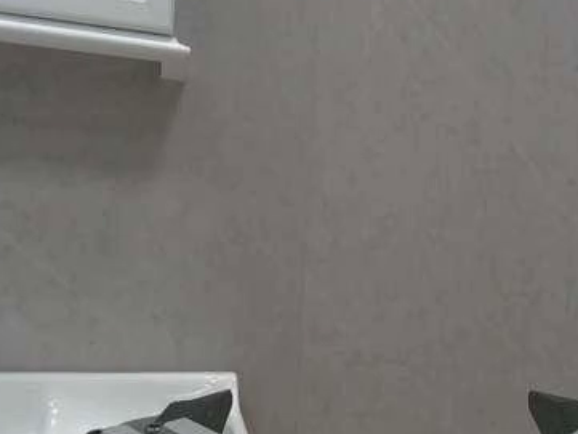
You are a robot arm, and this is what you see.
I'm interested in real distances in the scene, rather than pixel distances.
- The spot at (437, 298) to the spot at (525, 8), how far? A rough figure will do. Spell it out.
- Four hundred forty-seven millimetres
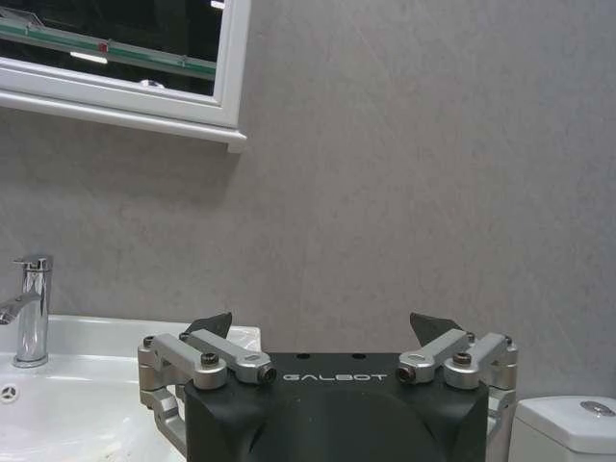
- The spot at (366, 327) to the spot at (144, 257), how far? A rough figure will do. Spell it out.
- Five hundred fifteen millimetres
